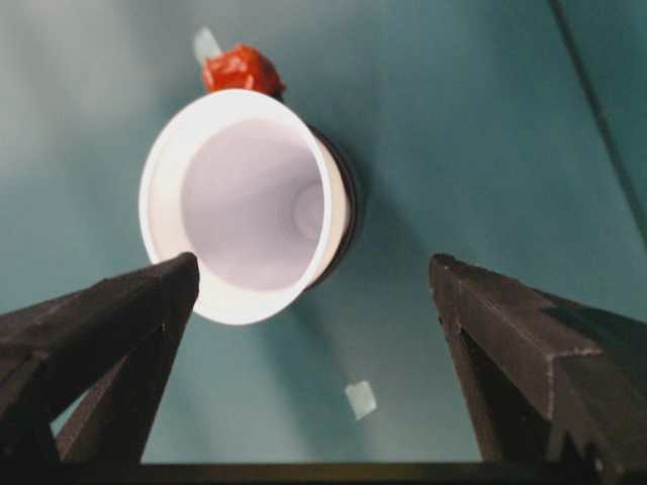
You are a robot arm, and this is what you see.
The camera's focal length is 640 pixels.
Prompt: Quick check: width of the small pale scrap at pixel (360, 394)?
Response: 1.3cm

